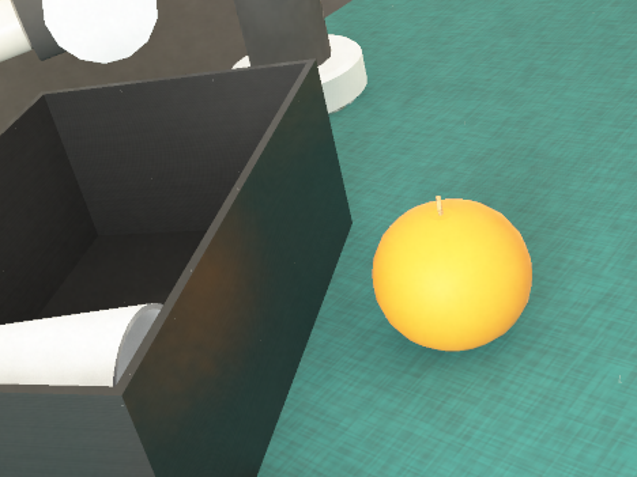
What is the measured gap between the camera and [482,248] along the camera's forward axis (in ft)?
1.521

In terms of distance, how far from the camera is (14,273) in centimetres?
59.0

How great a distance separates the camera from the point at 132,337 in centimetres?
49.3

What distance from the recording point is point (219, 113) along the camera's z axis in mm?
606

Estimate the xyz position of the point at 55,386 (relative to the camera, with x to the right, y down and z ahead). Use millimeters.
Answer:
(-100, 56, 348)

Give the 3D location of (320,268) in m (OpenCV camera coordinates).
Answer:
(0.001, 0.018, 0.565)

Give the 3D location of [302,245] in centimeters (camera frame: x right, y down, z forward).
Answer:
(-0.9, 0.4, 53.6)

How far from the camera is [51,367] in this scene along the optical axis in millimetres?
436

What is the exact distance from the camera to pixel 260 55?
78.6 cm

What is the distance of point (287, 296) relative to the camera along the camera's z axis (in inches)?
20.01

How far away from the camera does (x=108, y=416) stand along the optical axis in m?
0.344

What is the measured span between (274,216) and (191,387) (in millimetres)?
131

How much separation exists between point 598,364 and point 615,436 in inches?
1.95

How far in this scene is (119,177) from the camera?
2.150 ft
